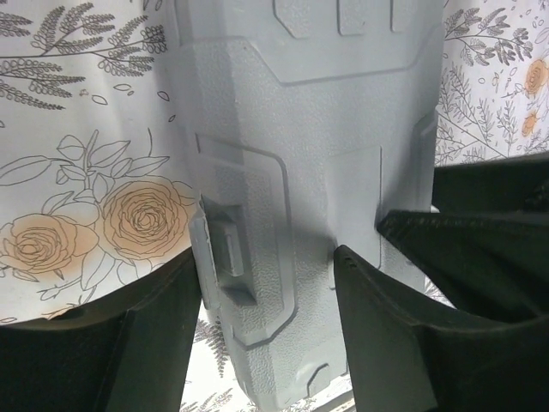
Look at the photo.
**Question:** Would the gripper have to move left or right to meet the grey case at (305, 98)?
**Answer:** Right.

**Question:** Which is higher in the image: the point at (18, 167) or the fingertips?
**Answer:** The point at (18, 167).

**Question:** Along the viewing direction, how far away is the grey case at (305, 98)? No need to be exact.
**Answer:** About 12 cm.

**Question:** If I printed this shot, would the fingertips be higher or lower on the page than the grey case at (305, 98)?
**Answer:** Lower.

